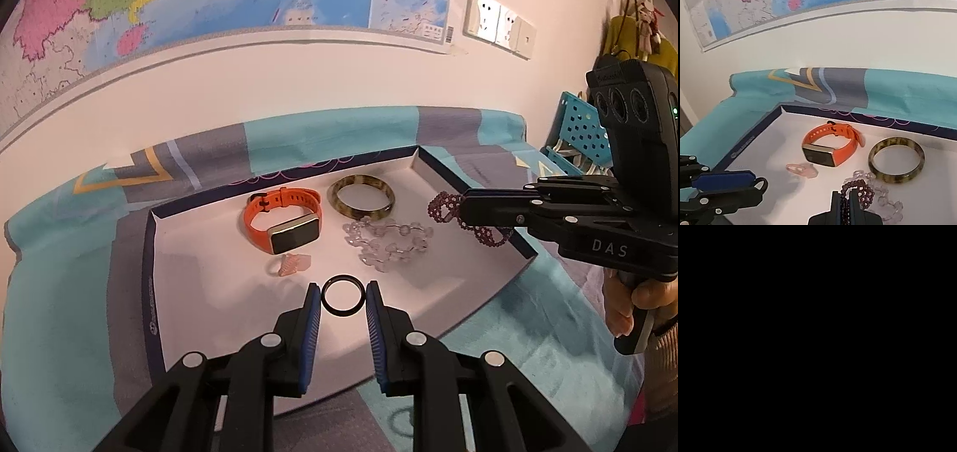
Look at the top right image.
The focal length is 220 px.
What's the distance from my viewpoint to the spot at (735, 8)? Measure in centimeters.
Around 44.6 centimeters.
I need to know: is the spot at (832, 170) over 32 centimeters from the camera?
No.
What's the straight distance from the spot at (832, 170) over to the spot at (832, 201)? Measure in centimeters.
About 13.1 centimeters.
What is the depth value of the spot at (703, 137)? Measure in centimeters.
I'd estimate 41.9 centimeters.
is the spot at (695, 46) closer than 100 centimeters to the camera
Yes.
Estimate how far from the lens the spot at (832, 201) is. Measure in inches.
Estimated at 4.1 inches.
